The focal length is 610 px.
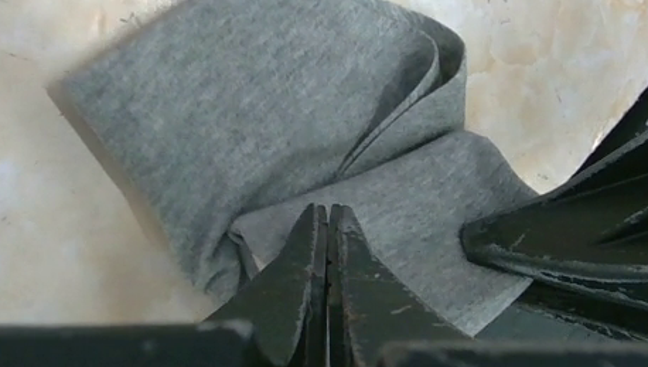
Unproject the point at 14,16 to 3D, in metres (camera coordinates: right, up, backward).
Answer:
(-0.071, 0.038, -0.137)

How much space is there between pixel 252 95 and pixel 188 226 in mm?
38

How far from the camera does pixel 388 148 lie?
0.608 feet

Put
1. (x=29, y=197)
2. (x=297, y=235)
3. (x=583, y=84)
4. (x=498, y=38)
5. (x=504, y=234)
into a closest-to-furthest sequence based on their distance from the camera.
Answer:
(x=297, y=235)
(x=29, y=197)
(x=504, y=234)
(x=498, y=38)
(x=583, y=84)

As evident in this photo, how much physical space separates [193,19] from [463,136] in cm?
8.6

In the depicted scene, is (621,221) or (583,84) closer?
(621,221)

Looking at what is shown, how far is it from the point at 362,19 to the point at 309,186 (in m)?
0.052

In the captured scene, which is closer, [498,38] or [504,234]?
[504,234]

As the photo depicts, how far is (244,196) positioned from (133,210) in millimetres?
29

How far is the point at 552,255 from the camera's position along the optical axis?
0.158 m

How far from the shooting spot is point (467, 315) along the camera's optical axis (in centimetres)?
16.7

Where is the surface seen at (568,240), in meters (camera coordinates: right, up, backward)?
(0.064, -0.015, -0.160)

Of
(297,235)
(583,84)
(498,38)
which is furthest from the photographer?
(583,84)

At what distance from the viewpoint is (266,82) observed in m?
0.166

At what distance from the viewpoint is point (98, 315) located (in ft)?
0.507

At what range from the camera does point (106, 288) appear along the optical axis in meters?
0.155

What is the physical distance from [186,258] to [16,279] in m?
0.040

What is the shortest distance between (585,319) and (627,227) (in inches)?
1.05

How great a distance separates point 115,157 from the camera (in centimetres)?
15.0

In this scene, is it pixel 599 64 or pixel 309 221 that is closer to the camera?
pixel 309 221

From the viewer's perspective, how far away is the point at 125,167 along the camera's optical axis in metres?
0.151

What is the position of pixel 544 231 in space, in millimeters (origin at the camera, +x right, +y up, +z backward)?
(59, -13, -166)

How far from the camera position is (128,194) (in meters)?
0.155
